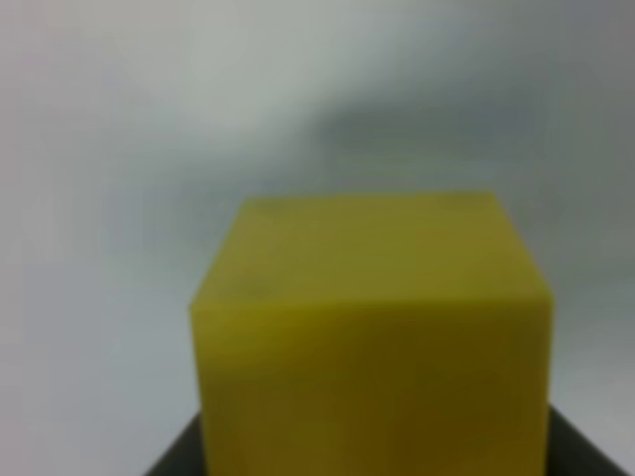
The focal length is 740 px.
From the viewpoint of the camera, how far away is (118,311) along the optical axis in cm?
16.7

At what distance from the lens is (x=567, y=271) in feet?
0.51

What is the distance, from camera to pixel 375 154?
150 millimetres

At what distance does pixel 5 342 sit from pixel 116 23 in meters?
0.08

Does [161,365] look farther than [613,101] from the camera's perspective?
Yes

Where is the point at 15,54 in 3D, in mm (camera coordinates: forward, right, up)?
(151, -60, 36)

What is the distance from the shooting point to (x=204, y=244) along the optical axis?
0.525ft

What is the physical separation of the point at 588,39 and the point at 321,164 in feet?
0.18

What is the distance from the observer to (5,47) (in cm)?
15.0

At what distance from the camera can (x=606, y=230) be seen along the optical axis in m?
0.15

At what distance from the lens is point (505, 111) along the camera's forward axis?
14.5cm

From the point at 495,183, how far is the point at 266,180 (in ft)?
0.15

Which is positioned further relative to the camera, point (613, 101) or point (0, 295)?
point (0, 295)

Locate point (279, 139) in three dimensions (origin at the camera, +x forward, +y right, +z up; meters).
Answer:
(0.151, -0.008, 0.020)

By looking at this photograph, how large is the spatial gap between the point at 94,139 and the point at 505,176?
0.08m

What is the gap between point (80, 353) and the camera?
17.2 centimetres

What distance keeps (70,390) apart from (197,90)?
3.06 inches

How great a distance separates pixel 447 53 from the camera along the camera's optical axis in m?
0.14

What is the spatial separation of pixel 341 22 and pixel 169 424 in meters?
0.10

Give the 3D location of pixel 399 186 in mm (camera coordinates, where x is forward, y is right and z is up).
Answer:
(152, 17, 11)
